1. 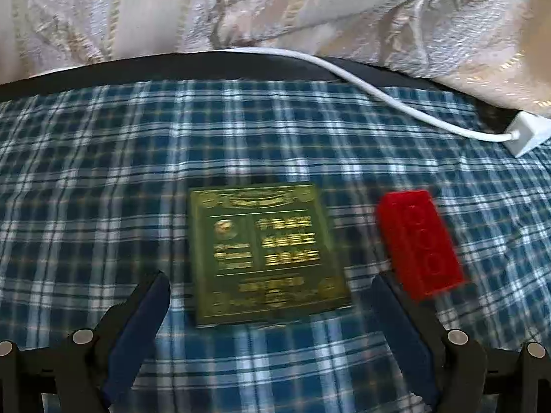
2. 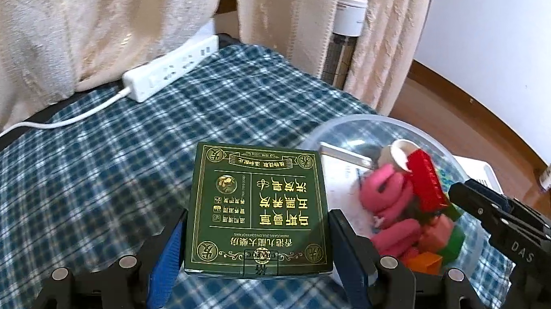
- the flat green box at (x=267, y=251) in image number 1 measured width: 0.07 m
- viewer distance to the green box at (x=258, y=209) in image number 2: 0.11 m
